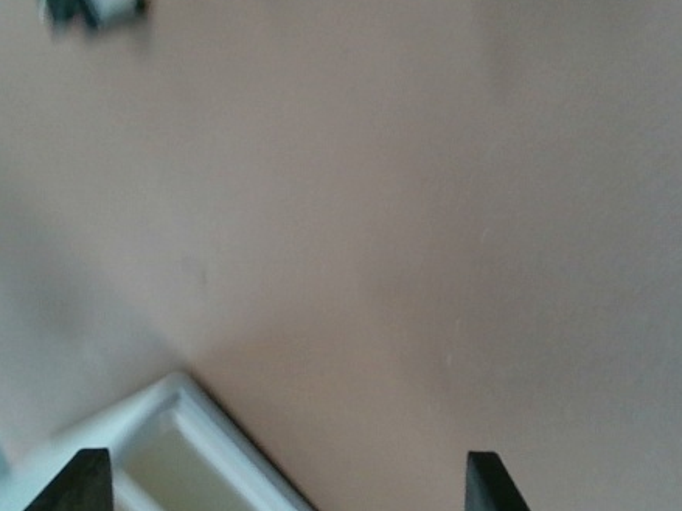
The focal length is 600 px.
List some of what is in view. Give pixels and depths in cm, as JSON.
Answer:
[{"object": "cabinet", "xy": [215, 499], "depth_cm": 46.2}]

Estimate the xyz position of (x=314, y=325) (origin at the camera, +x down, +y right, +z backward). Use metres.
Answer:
(0.043, -0.016, -0.368)

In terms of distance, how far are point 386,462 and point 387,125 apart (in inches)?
9.52

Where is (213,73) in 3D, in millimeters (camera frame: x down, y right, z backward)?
(-91, -64, -301)

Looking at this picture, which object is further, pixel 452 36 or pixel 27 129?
pixel 27 129

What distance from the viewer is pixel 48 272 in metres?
0.47

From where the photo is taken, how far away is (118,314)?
1.514 ft

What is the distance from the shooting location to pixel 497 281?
0.962 ft

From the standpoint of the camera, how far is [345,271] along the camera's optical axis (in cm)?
33.3

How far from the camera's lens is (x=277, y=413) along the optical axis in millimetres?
438

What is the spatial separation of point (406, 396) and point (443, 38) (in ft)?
0.70

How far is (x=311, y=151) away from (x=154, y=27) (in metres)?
0.10

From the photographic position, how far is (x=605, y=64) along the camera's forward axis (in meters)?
0.22

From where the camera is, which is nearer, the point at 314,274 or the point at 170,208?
the point at 314,274

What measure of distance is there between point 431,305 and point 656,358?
0.353 feet

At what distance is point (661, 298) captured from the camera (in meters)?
0.26

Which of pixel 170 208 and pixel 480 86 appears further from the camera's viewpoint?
pixel 170 208

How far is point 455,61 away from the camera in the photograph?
0.25 meters
